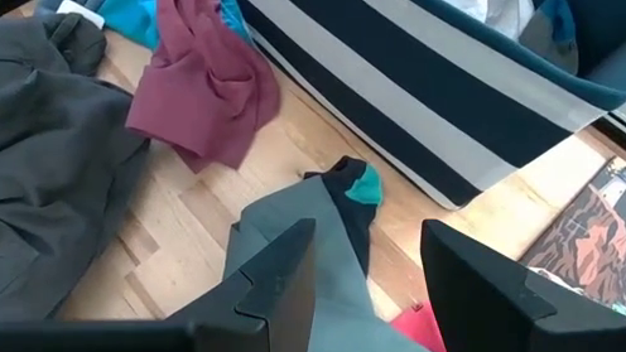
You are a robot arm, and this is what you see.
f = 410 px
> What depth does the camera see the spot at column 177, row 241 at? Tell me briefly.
Estimated at 41.7 cm.
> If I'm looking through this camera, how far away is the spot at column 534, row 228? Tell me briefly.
It's 41.4 cm away.
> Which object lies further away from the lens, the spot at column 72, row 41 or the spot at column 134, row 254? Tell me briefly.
Looks like the spot at column 72, row 41.
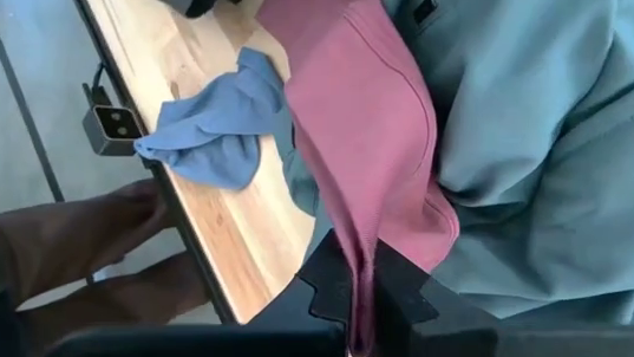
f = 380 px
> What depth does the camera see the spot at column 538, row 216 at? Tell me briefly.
Estimated at 15.9 cm.
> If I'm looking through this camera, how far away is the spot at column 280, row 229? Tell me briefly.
It's 34.1 cm away.
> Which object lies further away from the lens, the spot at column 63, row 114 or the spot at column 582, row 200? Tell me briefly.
Looks like the spot at column 63, row 114.
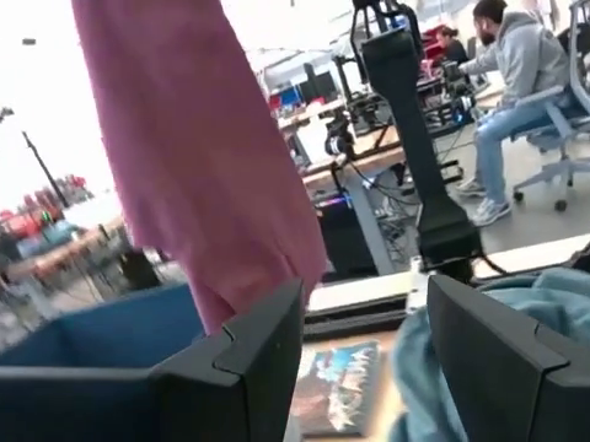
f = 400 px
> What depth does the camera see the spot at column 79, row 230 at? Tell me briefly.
Estimated at 341.6 cm.
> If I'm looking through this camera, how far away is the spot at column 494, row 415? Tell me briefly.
It's 6.9 cm away.
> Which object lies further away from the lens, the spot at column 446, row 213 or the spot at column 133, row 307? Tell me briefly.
Looks like the spot at column 446, row 213.
